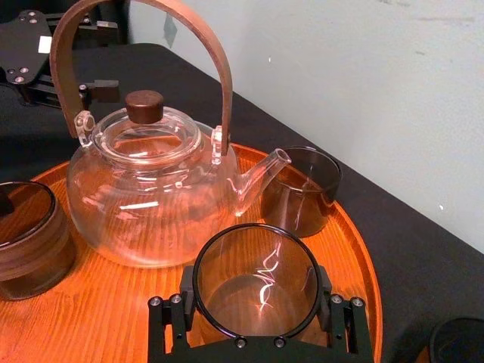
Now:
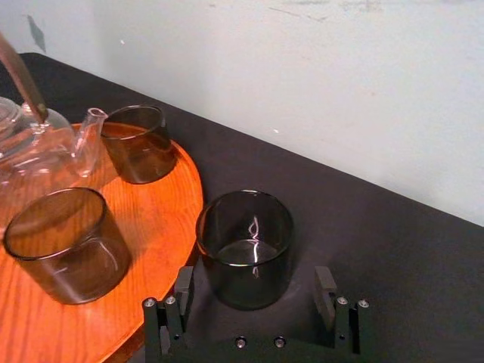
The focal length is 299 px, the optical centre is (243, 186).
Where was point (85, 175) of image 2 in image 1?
[238, 214]
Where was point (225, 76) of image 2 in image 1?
[399, 131]
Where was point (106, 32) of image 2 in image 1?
[254, 46]
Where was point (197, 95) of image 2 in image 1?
[346, 138]
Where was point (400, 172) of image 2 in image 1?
out of view
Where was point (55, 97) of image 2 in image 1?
[183, 98]
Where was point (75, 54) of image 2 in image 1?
[205, 57]
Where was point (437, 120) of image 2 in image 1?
out of view
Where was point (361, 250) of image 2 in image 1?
out of view
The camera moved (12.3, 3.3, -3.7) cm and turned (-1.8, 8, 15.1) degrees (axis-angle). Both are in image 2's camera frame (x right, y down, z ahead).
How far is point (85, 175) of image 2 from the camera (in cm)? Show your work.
In image 1: (238, 214)
Lens distortion: small
With the camera's turn undone = (238, 214) rotated by (1.8, -8, -15.1) degrees = (203, 211)
Disparity in x = 203 - 85 = 118 px
Pixels from centre = 203 - 243 = -40 px
Depth = (focal length * move right - pixels from centre * move ahead) / disparity = (299 * 12.3 - (-40) * (-3.7)) / 118 = (3677.7 - 148) / 118 = 3529.7 / 118 = 29.9 cm
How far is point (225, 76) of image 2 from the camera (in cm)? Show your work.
In image 1: (399, 131)
Lens distortion: small
With the camera's turn undone = (399, 131) rotated by (1.8, -8, -15.1) degrees = (331, 93)
Disparity in x = 331 - 225 = 106 px
Pixels from centre = 331 - 243 = 88 px
Depth = (focal length * move right - pixels from centre * move ahead) / disparity = (299 * 12.3 - 88 * (-3.7)) / 106 = (3677.7 - (-325.6)) / 106 = 4003.3 / 106 = 37.8 cm
